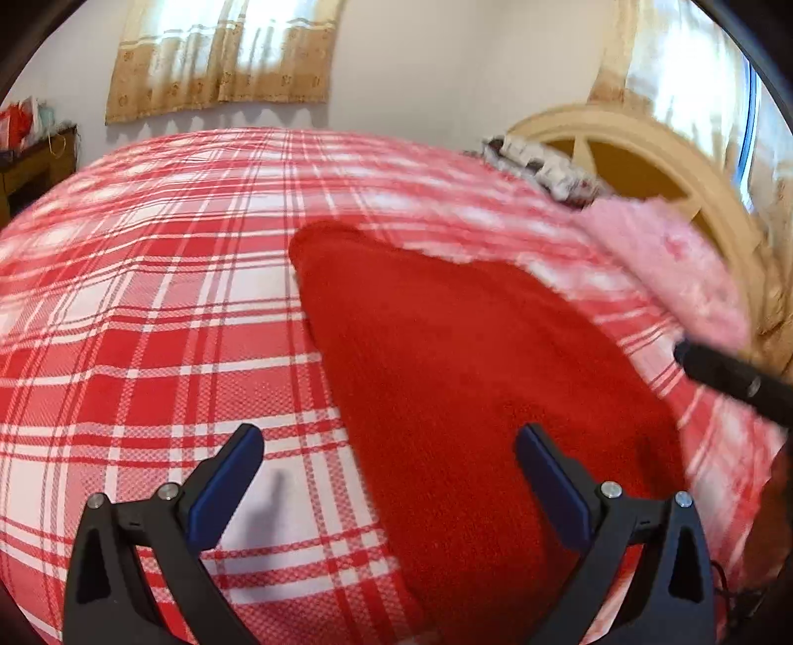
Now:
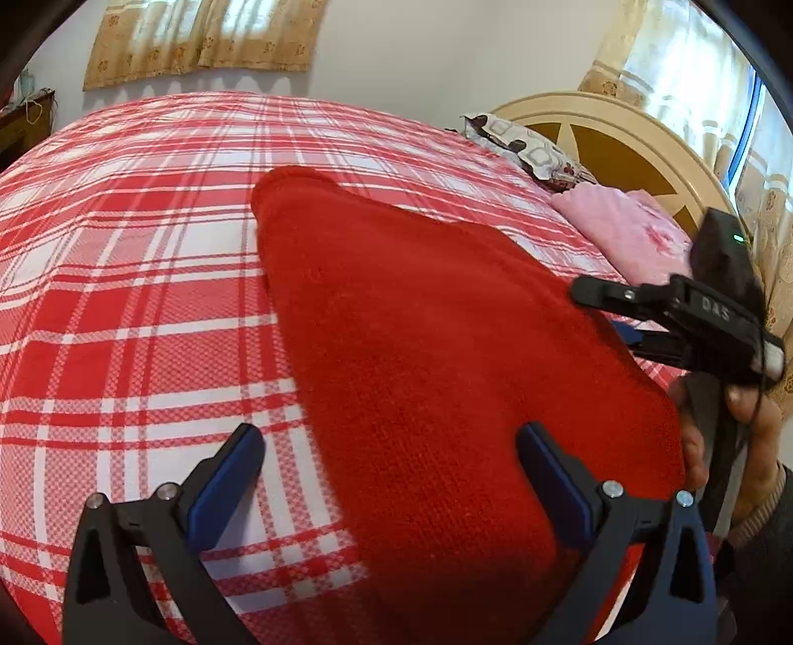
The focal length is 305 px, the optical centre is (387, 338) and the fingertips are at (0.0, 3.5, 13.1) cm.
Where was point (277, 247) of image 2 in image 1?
[316, 297]
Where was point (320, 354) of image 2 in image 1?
[363, 388]
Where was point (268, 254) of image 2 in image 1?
[309, 303]
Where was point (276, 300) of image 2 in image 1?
[319, 342]
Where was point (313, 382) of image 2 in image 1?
[354, 410]
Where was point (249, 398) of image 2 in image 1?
[303, 423]
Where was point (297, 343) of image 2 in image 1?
[339, 378]
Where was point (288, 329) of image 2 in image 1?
[331, 366]
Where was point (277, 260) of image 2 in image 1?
[317, 309]
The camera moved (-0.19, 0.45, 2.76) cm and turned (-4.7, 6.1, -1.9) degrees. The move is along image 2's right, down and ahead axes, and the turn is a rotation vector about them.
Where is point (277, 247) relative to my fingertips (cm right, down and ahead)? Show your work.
Match in image 1: (316, 297)
Lens distortion: too large to triangulate
Estimated depth: about 14.7 cm
Right of the camera: about -5.7 cm
Down from the camera: about -4.8 cm
Offset = (right, down, depth) - fingertips = (-5.7, -4.8, 14.7) - (0.0, 3.5, 13.1) = (-5.7, -8.3, 1.6) cm
If I closed now, would that point be between the fingertips? no
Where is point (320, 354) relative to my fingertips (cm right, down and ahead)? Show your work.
Match in image 1: (363, 388)
Lens distortion: small
Corrected for the turn = (363, 388) rotated by (4.7, -6.1, 1.9) degrees = (329, 362)
Disparity in x = 329 - 320 = 9 px, too small to triangulate
Estimated depth: about 11.5 cm
Right of the camera = (x - centre x) * depth / focal length = (320 - 387) * 11.5 / 305 = -2.5 cm
Down from the camera = (y - centre y) * depth / focal length = (354 - 338) * 11.5 / 305 = 0.6 cm
Offset = (right, down, depth) - fingertips = (-2.5, 0.6, 11.5) - (0.0, 3.5, 13.1) = (-2.5, -2.9, -1.6) cm
If I closed now, would that point be between the fingertips? no
